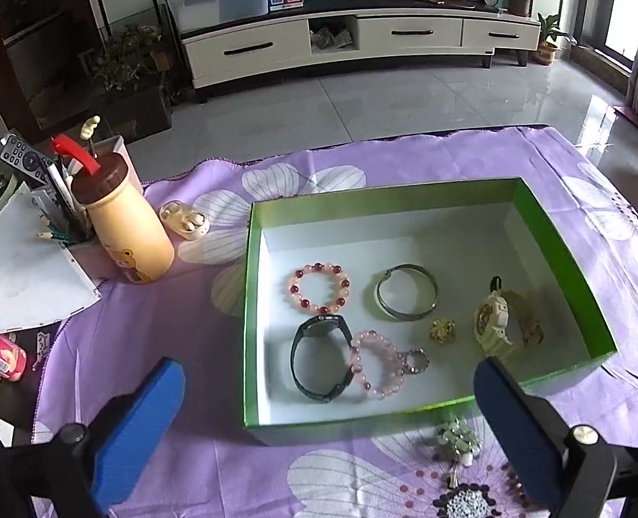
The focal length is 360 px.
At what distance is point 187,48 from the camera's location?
1.393 metres

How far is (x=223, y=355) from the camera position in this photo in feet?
1.019

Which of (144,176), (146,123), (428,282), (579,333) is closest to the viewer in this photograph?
(579,333)

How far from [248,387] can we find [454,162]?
1.319 ft

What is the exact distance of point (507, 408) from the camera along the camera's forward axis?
0.278 feet

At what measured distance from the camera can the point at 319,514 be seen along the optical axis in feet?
0.711

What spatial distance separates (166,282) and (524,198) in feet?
1.293

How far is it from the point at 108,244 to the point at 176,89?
1.666 metres

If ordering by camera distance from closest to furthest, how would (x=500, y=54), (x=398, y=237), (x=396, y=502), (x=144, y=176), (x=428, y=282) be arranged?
(x=396, y=502) < (x=428, y=282) < (x=398, y=237) < (x=144, y=176) < (x=500, y=54)

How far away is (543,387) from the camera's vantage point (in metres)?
0.214

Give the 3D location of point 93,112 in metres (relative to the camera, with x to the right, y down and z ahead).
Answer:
(-1.079, -0.694, 1.351)

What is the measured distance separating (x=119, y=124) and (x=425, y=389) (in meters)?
1.723

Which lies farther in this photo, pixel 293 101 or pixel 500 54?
pixel 500 54

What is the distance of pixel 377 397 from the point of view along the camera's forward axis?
0.264 metres

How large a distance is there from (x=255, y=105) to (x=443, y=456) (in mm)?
1667

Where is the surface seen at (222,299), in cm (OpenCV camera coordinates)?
(-9.8, 4.1, 34.9)

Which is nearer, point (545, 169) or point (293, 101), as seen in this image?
point (545, 169)

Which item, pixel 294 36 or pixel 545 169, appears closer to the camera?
pixel 545 169

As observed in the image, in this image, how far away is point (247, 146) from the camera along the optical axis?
1361mm

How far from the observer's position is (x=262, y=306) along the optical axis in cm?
32.0

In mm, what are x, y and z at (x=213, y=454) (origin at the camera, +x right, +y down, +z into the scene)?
(-87, 160, 252)

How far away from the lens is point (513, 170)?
17.43 inches

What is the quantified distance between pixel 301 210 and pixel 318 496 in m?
0.253
